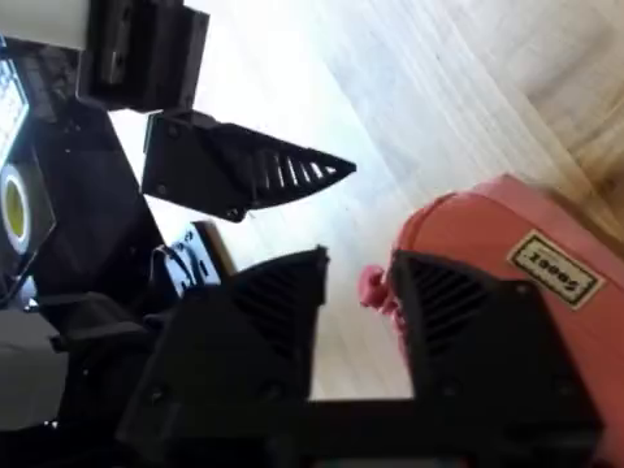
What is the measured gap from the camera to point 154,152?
0.774ft

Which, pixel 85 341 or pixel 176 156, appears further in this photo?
pixel 85 341

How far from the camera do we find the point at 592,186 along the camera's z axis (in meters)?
0.222

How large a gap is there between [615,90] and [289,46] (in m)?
0.225

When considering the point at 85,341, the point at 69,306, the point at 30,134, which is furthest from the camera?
the point at 30,134

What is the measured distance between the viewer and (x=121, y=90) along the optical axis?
22.7 centimetres

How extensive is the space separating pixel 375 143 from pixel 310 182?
0.082 meters

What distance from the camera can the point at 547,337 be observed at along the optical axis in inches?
4.75

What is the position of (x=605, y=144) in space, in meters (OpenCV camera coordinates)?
(0.141, -0.043, 0.216)

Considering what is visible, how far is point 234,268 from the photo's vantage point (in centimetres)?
42.9

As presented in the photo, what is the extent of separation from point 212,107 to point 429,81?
8.50 inches

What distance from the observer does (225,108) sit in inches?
16.25

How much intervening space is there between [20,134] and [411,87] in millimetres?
548

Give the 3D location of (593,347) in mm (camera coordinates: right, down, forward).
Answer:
(112, 45, 180)

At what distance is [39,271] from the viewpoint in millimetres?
691

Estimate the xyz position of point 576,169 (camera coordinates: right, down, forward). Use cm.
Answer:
(13.2, -3.2, 22.6)

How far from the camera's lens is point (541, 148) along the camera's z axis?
0.775 feet

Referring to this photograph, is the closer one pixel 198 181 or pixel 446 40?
pixel 198 181

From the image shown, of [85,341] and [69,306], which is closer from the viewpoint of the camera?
[85,341]

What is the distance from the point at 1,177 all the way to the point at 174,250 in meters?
0.367

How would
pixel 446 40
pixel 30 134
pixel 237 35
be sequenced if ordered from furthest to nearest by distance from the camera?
pixel 30 134 → pixel 237 35 → pixel 446 40

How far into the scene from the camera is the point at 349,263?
337 mm

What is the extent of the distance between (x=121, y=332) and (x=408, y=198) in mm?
215
